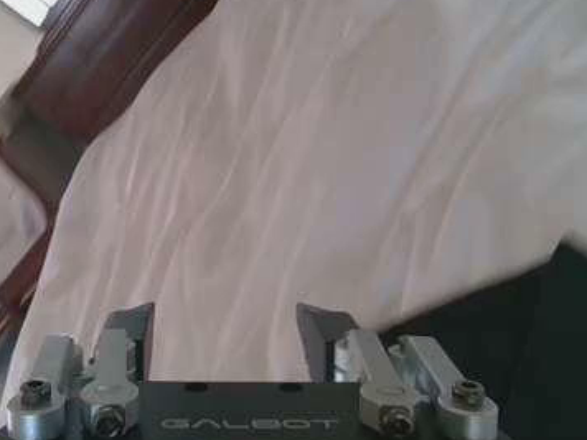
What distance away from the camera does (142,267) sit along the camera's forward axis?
806 mm

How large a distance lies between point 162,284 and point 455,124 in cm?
37.7

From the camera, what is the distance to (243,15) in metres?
1.129

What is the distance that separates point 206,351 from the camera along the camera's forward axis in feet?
1.876

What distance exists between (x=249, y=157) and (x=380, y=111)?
0.683 ft

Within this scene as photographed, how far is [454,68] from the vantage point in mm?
548

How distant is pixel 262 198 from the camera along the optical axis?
0.656m

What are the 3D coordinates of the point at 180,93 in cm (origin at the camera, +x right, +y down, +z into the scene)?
(-20.9, -23.5, 117.0)

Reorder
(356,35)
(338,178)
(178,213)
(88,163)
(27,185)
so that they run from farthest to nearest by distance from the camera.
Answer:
(27,185)
(88,163)
(178,213)
(356,35)
(338,178)

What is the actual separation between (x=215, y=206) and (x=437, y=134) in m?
0.308

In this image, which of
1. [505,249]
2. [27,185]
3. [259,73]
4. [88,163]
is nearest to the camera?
[505,249]

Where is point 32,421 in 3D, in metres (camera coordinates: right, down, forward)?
(-0.046, 0.036, 0.111)

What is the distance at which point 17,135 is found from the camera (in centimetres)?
290.3

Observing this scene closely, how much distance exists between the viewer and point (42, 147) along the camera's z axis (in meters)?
3.044

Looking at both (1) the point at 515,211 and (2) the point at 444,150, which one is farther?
(2) the point at 444,150

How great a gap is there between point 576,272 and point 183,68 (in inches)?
41.21

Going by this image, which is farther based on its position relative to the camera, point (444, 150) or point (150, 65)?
point (150, 65)

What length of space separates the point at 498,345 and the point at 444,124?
0.677 ft

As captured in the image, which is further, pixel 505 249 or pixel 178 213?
pixel 178 213

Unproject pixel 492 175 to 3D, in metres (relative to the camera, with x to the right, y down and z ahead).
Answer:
(0.129, -0.030, 0.447)

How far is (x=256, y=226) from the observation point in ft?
2.084

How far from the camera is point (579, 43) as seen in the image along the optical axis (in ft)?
1.478

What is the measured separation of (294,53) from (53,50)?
7.727 feet
